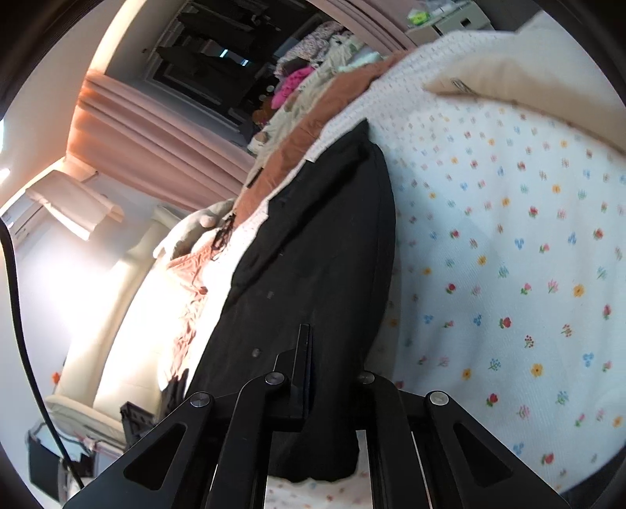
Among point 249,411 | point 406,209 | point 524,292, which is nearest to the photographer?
point 249,411

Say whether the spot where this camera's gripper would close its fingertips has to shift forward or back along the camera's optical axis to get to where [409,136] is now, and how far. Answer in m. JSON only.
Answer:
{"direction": "forward", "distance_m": 0.153}

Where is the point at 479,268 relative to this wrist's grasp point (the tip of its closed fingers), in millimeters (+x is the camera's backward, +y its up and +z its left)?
(-7, 37, -108)

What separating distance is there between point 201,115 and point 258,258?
2.29m

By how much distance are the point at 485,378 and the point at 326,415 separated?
0.310 ft

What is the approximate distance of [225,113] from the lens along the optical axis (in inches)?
81.56

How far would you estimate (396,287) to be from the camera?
7.67 inches

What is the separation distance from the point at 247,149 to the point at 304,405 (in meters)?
1.90

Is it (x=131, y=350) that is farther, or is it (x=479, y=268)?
(x=131, y=350)

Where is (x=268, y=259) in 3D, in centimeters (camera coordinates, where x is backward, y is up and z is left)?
(-47.2, 1.9, 9.7)

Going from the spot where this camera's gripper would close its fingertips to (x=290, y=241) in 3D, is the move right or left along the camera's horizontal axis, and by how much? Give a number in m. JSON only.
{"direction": "left", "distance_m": 0.051}

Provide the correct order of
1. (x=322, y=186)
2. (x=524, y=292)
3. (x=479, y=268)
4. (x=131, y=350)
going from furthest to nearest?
(x=131, y=350)
(x=322, y=186)
(x=479, y=268)
(x=524, y=292)

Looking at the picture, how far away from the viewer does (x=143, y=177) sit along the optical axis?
1.54m

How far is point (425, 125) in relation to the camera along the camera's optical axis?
0.26 meters

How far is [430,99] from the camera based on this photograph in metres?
0.27

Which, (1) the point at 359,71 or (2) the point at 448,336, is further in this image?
(1) the point at 359,71

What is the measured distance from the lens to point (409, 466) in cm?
4.2

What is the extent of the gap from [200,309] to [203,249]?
1.047 ft

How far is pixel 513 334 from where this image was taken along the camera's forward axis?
3.79 inches

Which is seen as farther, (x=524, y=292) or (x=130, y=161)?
(x=130, y=161)

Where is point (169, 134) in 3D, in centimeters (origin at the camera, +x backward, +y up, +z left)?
(-131.8, 99.3, 109.0)

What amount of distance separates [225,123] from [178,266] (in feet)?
5.74

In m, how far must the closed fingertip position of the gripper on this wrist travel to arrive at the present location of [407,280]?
0.10

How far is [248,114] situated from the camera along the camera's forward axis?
1.90 meters

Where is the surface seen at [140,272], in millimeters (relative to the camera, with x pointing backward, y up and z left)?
(-1373, -24, 1252)

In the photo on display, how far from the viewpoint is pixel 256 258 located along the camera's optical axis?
1.761 feet

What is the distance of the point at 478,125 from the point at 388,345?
9.25 inches
